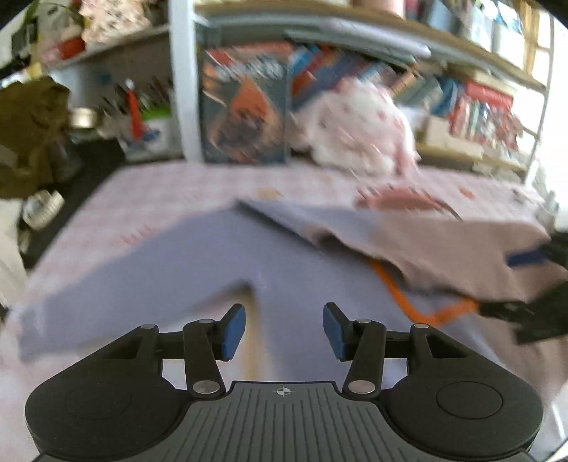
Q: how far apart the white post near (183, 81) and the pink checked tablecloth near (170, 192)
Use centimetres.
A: 21.9 centimetres.
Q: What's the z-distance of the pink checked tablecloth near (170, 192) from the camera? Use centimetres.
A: 41.4 centimetres.
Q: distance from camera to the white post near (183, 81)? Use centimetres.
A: 40.7 centimetres.
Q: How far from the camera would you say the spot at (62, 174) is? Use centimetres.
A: 36.3 centimetres.
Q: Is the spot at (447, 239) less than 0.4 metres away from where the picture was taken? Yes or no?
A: Yes.
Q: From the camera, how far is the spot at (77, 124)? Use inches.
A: 17.0 inches.
